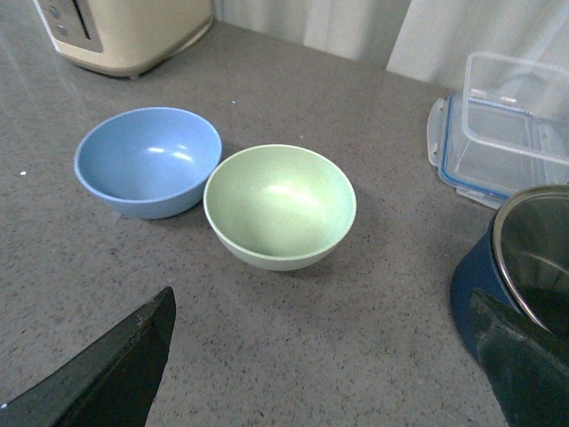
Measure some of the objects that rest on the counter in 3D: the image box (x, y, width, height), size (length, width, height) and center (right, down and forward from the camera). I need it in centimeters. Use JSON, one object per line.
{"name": "light green bowl", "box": [204, 145, 153, 125], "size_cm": [13.3, 12.9, 5.6], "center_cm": [-0.6, 0.2, 33.5]}

